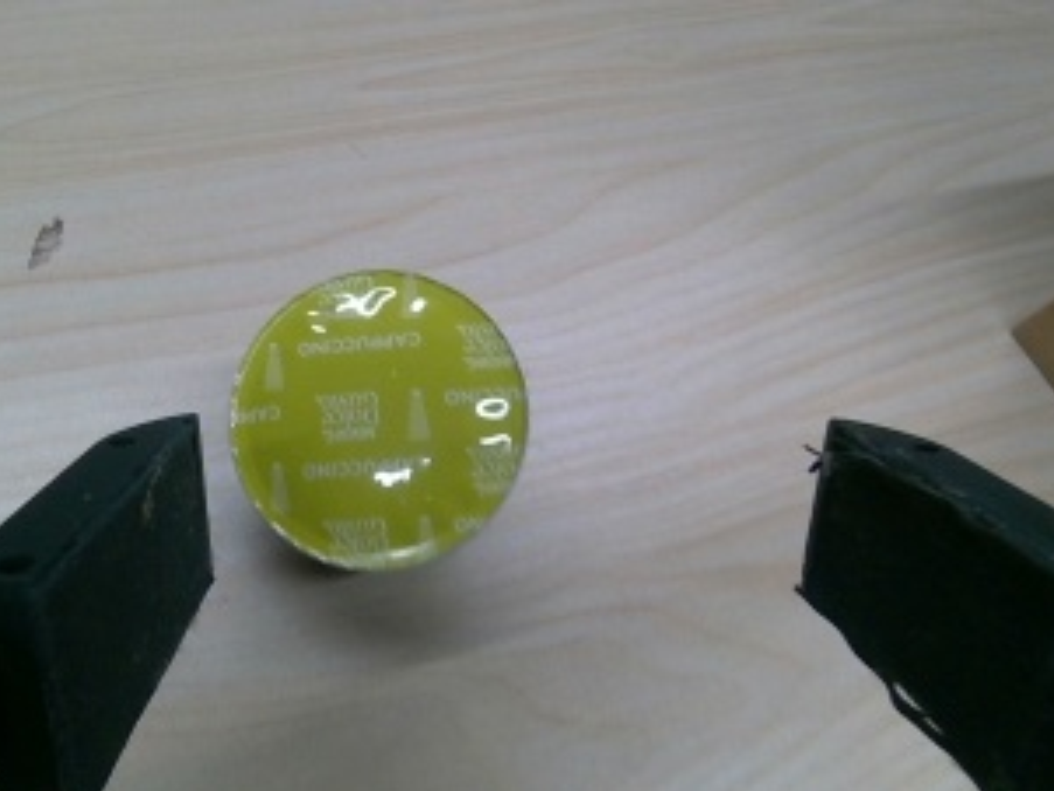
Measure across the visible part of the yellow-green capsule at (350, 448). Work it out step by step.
True span ≈ 4.9 cm
Endpoints: (272, 527), (485, 314)
Span in the image = √((485 − 272)² + (527 − 314)²) = 301 px
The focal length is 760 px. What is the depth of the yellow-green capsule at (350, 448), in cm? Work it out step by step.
Depth = focal length × true span ÷ span in the image = 760 × 4.9 ÷ 301 = 12.4 cm
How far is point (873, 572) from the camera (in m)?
0.09
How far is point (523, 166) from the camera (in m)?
0.22
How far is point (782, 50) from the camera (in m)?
0.27
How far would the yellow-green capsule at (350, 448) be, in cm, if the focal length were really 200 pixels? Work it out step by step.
Depth = focal length × true span ÷ span in the image = 200 × 4.9 ÷ 301 = 3.3 cm
